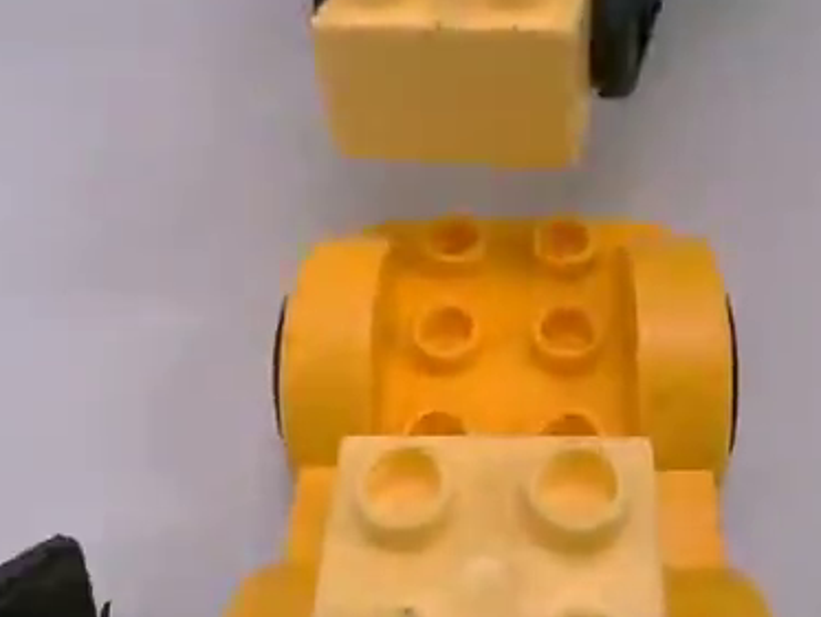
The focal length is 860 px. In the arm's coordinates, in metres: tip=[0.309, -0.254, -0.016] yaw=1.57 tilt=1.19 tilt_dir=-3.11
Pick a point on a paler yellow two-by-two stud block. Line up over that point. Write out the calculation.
Paler yellow two-by-two stud block: pixel (489, 615)
Going straight down, the gripper lands at: (514, 580)
Offset right in the picture ≈ -0.001 m
Offset up in the picture ≈ -0.010 m
Picture right, in the arm's axes = (cos(yaw), sin(yaw)) = (cos(1.57), sin(1.57)) = (0.001, 1.000)
Picture up, in the arm's axes = (-sin(yaw), cos(yaw)) = (-1.000, 0.001)
Move = offset right · picture right + offset up · picture up = -0.001 · (0.001, 1.000) + (-0.010) · (-1.000, 0.001) = (0.010, -0.001) m
Target = tip + move = (0.309, -0.254) + (0.010, -0.001) = (0.319, -0.255) m
Distance to move = √(0.010² + (-0.001)²) = 0.010 m
Lined up already (within 0.02 m)? 0.010 < 0.02, so yes
